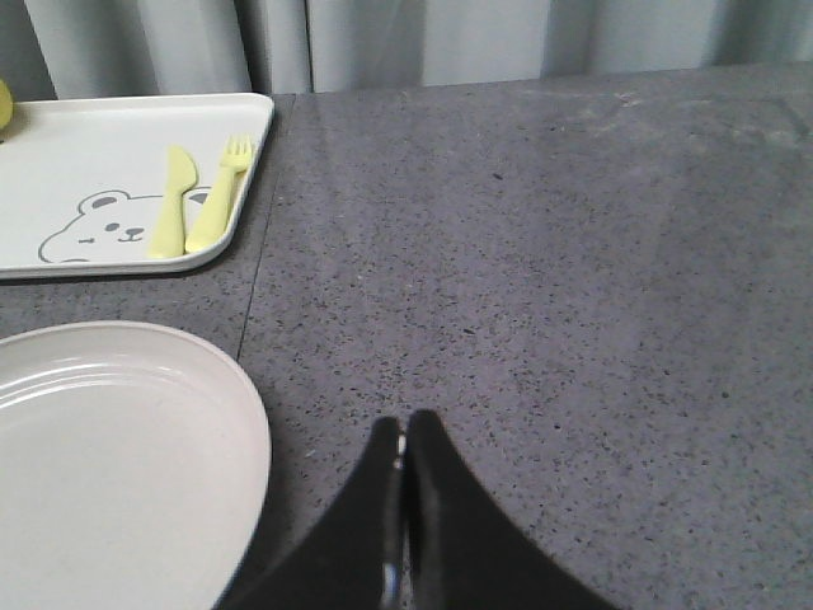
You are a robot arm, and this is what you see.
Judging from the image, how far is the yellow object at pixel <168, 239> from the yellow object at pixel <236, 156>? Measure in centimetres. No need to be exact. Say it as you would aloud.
Twelve centimetres.
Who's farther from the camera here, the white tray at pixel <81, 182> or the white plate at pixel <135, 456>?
The white tray.
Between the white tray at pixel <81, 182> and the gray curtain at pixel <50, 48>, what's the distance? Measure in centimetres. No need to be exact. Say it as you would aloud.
Twenty centimetres.
